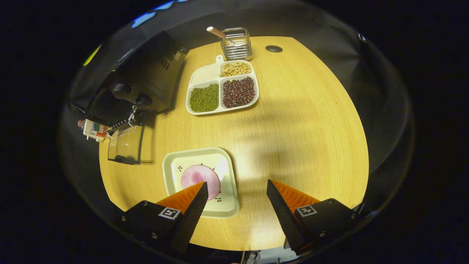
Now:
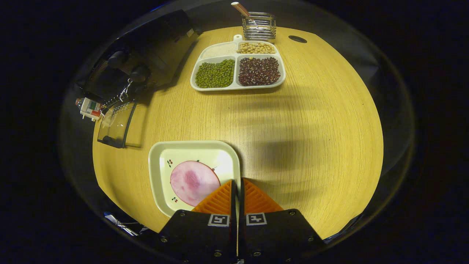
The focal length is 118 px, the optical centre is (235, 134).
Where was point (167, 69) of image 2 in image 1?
[165, 97]
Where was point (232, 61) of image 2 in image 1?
[216, 85]
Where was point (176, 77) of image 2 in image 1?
[173, 101]
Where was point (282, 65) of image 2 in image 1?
[256, 84]
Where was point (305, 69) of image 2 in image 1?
[279, 82]
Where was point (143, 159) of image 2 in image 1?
[156, 171]
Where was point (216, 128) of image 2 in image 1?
[211, 143]
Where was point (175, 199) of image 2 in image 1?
hidden
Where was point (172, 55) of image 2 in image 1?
[166, 84]
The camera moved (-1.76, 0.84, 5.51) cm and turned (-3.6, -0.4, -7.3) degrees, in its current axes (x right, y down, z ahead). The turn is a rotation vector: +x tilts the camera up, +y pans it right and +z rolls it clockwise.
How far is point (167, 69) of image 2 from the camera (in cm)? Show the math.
Match in image 1: (165, 97)
Lens distortion: too large to triangulate
Depth: about 15.7 cm
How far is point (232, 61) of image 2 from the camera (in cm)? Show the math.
Match in image 1: (216, 85)
Lens distortion: too large to triangulate
Depth: about 16.9 cm
